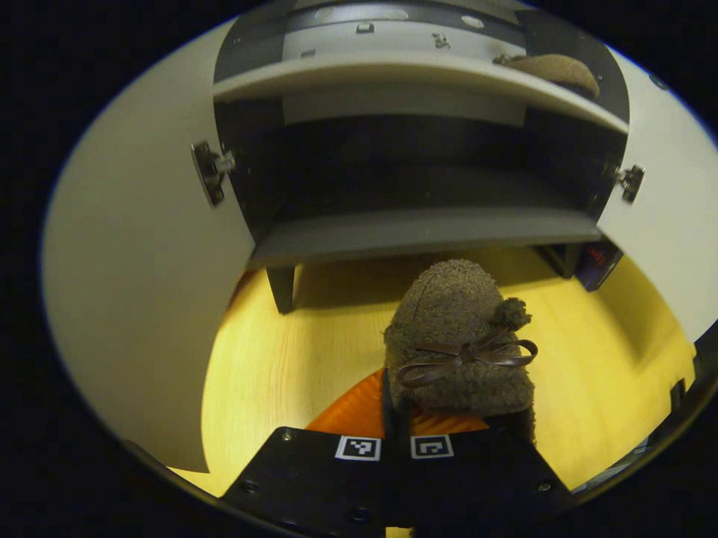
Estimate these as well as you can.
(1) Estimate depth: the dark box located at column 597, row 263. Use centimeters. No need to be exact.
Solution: 23 centimeters
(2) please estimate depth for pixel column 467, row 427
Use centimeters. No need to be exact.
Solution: 7 centimeters
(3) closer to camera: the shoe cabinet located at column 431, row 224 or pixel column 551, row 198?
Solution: the shoe cabinet located at column 431, row 224
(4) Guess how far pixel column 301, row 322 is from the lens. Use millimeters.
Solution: 298 millimeters
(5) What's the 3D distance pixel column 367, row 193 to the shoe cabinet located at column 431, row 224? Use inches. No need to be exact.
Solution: 5 inches
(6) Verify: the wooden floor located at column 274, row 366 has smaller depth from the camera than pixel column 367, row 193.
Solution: yes
